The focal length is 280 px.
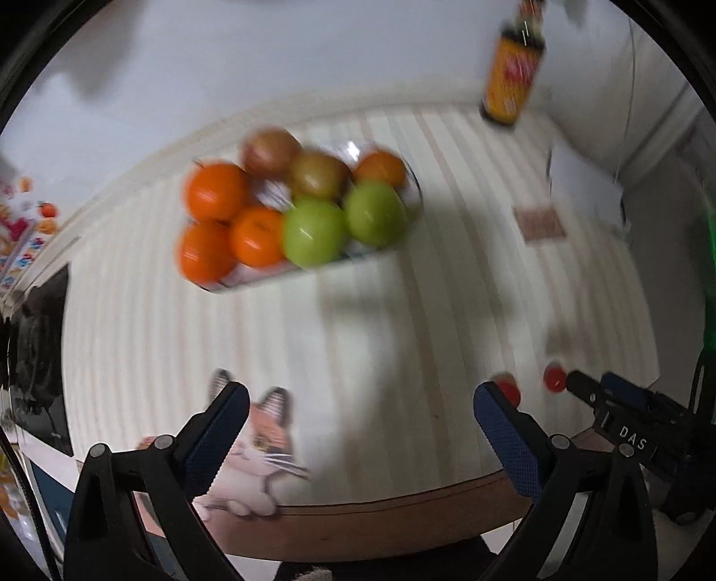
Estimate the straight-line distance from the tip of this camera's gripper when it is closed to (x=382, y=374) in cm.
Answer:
13.5

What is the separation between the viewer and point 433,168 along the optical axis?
31.8 cm

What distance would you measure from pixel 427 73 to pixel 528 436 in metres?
0.44

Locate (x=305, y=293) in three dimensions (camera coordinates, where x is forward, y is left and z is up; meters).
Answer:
(0.284, 0.056, 0.011)

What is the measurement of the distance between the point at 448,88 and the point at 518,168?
164 millimetres

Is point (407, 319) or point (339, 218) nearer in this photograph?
point (339, 218)

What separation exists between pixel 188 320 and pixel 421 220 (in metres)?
0.30

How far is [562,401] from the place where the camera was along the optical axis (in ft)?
0.77

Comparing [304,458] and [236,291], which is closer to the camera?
[304,458]

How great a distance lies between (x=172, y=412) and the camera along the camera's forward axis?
0.849 ft

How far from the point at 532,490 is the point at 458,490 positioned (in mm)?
228

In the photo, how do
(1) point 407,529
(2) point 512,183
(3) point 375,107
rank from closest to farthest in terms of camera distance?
(1) point 407,529
(2) point 512,183
(3) point 375,107

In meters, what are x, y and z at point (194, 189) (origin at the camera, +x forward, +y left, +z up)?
(0.238, 0.176, 0.123)

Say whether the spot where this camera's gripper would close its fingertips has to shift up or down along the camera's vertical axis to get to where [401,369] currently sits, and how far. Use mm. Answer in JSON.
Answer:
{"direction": "down", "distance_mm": 29}

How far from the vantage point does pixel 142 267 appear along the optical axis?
314 millimetres

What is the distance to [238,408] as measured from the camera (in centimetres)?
9.2

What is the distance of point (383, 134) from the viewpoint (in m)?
0.34

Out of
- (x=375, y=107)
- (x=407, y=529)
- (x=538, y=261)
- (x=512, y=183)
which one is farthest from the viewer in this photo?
(x=375, y=107)

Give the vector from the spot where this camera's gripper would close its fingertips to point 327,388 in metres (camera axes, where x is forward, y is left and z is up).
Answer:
(0.128, 0.030, -0.048)

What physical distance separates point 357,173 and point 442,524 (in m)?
0.38

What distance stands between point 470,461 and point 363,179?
30.2 centimetres

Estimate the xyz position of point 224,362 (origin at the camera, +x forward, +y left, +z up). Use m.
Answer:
(0.271, 0.147, -0.065)

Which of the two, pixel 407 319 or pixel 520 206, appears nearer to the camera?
pixel 407 319

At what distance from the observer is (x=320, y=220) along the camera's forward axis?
22.4cm

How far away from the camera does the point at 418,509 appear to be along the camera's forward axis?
0.718ft

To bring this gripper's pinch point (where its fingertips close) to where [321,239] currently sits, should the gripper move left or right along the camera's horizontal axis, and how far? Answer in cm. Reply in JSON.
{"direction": "left", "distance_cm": 3.1}

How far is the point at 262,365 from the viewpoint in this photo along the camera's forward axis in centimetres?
26.8
